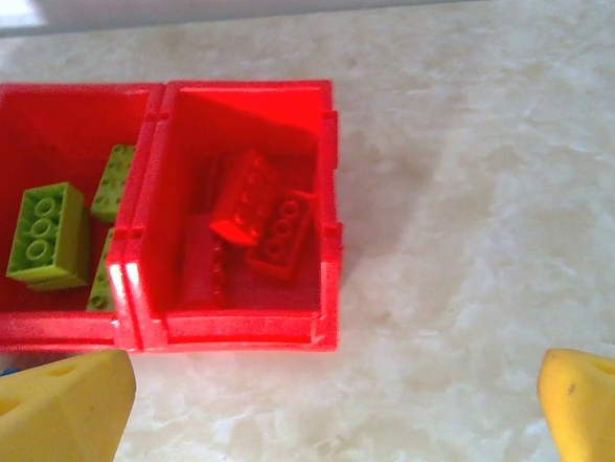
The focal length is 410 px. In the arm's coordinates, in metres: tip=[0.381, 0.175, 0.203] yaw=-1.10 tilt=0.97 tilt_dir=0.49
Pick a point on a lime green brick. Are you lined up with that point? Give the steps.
Lime green brick: pixel (45, 244)
Going straight down, the gripper lands at: (343, 421)
Error right in the image ≈ -0.194 m
Error up in the image ≈ 0.102 m
Image right, in the arm's axes = (cos(yaw), sin(yaw)) = (cos(-1.10), sin(-1.10)) = (0.454, -0.891)
Image up, in the arm's axes = (-sin(yaw), cos(yaw)) = (0.891, 0.454)
Move = error right * image right + error up * image up = -0.194 * (0.454, -0.891) + 0.102 * (0.891, 0.454) = (0.003, 0.219) m
Target = tip + move = (0.381, 0.175) + (0.003, 0.219) = (0.384, 0.394) m
Distance to move = sqrt(0.003^2 + 0.219^2) = 0.219 m
Lined up (within 0.02 m)? 0.219 >= 0.02, so no
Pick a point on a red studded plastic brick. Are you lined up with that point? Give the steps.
Red studded plastic brick: pixel (273, 257)
Going straight down, the gripper lands at: (343, 421)
Error right in the image ≈ -0.048 m
Error up in the image ≈ 0.103 m
Image right, in the arm's axes = (cos(yaw), sin(yaw)) = (cos(-1.10), sin(-1.10)) = (0.454, -0.891)
Image up, in the arm's axes = (-sin(yaw), cos(yaw)) = (0.891, 0.454)
Move = error right * image right + error up * image up = -0.048 * (0.454, -0.891) + 0.103 * (0.891, 0.454) = (0.070, 0.090) m
Target = tip + move = (0.381, 0.175) + (0.070, 0.090) = (0.451, 0.265) m
Distance to move = sqrt(0.070^2 + 0.090^2) = 0.114 m
Lined up (within 0.02 m)? 0.114 >= 0.02, so no
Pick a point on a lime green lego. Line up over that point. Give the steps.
Lime green lego: pixel (112, 183)
Going straight down, the gripper lands at: (343, 421)
Error right in the image ≈ -0.177 m
Error up in the image ≈ 0.164 m
Image right, in the arm's axes = (cos(yaw), sin(yaw)) = (cos(-1.10), sin(-1.10)) = (0.454, -0.891)
Image up, in the arm's axes = (-sin(yaw), cos(yaw)) = (0.891, 0.454)
Move = error right * image right + error up * image up = -0.177 * (0.454, -0.891) + 0.164 * (0.891, 0.454) = (0.066, 0.232) m
Target = tip + move = (0.381, 0.175) + (0.066, 0.232) = (0.447, 0.407) m
Distance to move = sqrt(0.066^2 + 0.232^2) = 0.241 m
Lined up already (within 0.02 m)? 0.241 >= 0.02, so no
